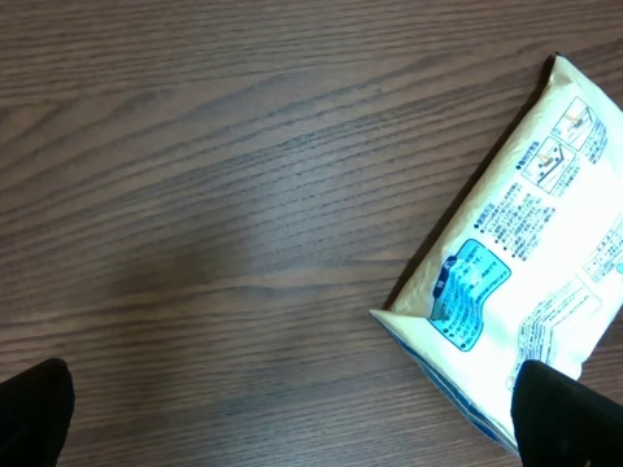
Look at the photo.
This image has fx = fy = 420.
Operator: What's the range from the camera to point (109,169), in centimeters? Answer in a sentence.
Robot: Point (109,169) is at a depth of 24.3 centimeters.
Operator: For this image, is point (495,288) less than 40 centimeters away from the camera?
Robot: yes
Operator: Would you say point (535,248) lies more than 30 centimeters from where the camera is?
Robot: no
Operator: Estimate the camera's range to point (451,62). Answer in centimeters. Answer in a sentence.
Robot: The distance between the lens and point (451,62) is 27.9 centimeters.
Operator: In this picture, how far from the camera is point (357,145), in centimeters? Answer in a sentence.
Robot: The camera is separated from point (357,145) by 26.8 centimeters.
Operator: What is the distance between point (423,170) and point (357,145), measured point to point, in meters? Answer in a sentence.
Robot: distance from point (423,170) to point (357,145) is roughly 0.046 meters
